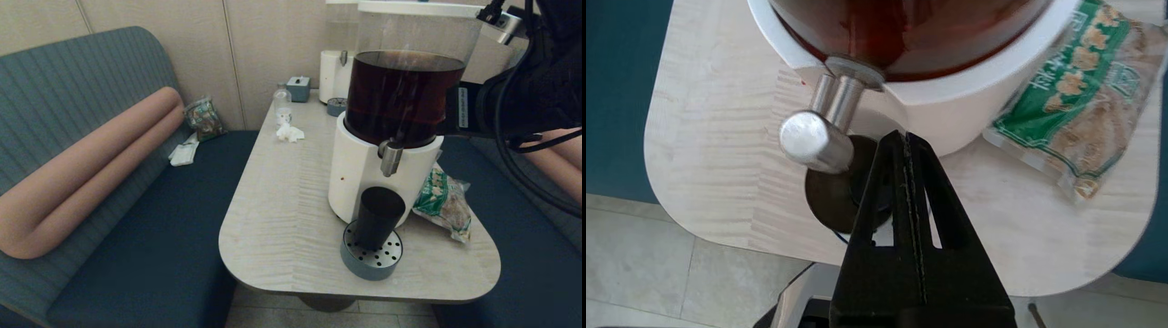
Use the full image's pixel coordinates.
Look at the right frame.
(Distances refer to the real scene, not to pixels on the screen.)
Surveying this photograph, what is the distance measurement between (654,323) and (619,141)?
78.4 cm

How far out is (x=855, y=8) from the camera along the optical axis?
0.12 metres

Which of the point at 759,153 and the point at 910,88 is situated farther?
the point at 759,153

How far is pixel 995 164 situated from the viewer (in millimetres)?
395

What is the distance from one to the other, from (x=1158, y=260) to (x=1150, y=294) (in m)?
0.46

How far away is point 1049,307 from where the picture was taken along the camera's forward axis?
0.99 m

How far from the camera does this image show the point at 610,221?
130.6 cm

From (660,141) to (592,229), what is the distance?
121.4cm

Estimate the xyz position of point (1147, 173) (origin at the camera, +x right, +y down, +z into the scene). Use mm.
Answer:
(287, 10, 365)

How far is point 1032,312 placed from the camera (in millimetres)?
980

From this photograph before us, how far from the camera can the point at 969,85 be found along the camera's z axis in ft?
0.53

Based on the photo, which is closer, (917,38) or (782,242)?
(917,38)

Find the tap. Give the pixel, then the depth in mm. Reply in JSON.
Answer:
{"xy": [817, 142], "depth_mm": 158}

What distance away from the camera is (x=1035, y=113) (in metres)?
0.32

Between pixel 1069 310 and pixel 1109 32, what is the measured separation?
0.93 m

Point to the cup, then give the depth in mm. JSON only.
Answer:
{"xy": [833, 199], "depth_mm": 250}

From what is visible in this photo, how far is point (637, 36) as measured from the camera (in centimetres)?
86.1

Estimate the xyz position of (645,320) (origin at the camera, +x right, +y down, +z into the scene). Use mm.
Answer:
(-862, 579, 1241)

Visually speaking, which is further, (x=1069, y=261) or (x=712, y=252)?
(x=712, y=252)
